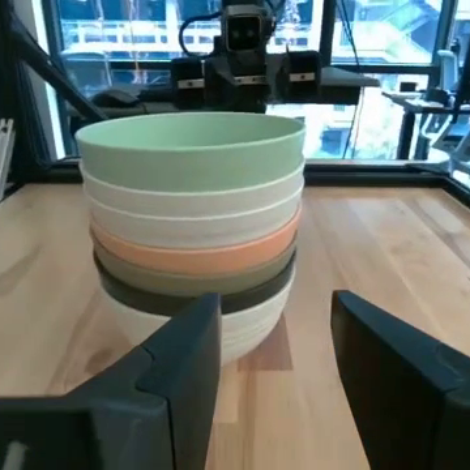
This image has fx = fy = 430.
The lateral shift required before the jaws line up with the white bowl near <136, 201> is 2.7 inches left.
From the hand's current position, the green bowl near <176, 152> is to the left.
In the gripper frame, the vertical correction needed to align with the green bowl near <176, 152> is 0.8 inches up.
